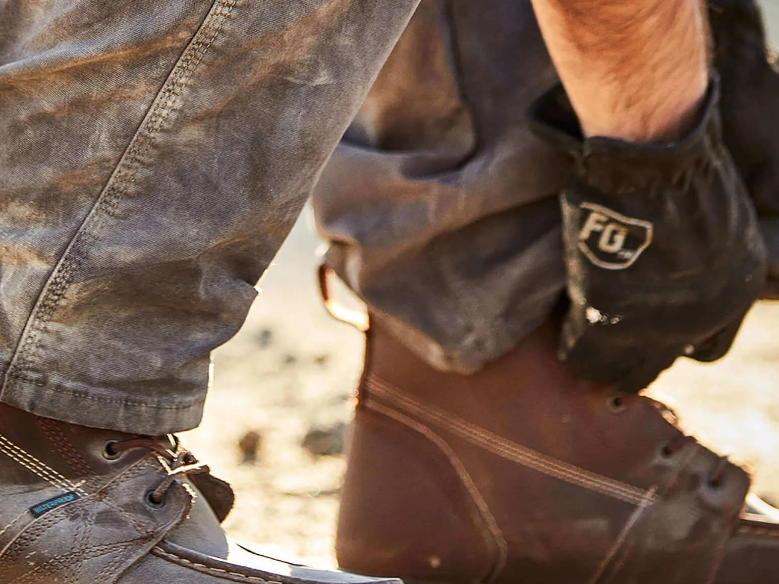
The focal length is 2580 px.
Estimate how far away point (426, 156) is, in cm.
127.5
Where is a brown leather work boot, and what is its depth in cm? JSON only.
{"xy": [61, 549], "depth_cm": 106.6}
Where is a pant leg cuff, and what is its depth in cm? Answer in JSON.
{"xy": [0, 375], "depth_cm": 105.1}
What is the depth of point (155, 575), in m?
1.07
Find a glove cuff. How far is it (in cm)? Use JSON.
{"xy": [627, 154], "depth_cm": 117.5}
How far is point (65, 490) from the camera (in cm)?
106.9
